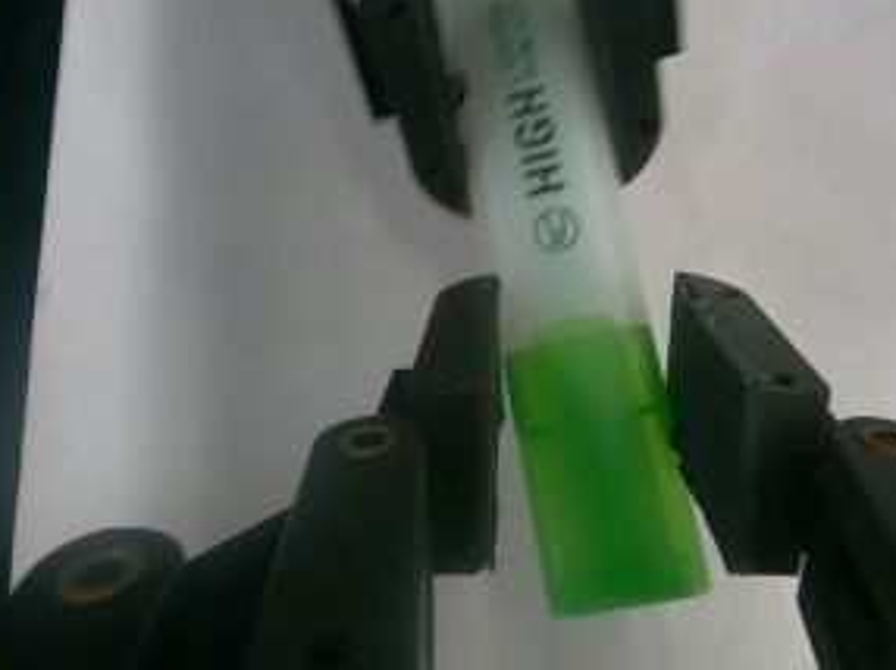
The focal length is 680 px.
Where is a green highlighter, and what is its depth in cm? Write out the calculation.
Pixel: (612, 505)
Opposite edges: (500, 274), (629, 247)
Apparent size = √((629 - 500)² + (274 - 247)²) = 132 px
Actual size ≈ 1.7 cm
Depth = focal length · actual size / apparent size = 680 · 1.7 / 132 = 8.8 cm
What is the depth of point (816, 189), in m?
0.152
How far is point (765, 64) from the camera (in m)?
0.159
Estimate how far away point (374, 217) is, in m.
0.152
